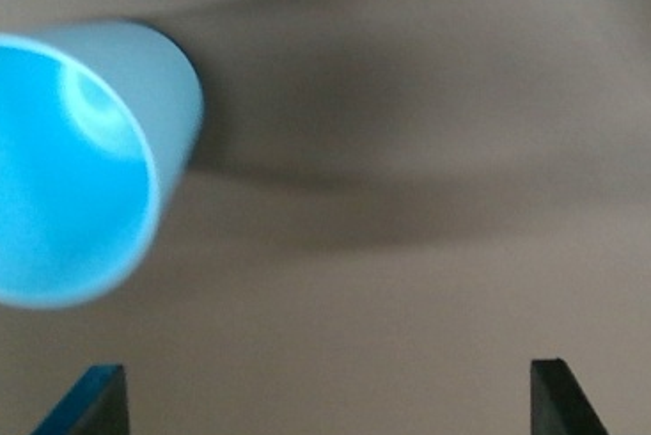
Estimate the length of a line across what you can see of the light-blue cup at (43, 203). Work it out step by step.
Actual size ≈ 7.9 cm
Edge pixels: (28, 36), (53, 306)
Size in the image = √((53 − 28)² + (306 − 36)²) = 271 px
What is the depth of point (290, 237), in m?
0.28
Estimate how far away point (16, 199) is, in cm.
22.7
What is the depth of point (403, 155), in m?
0.27
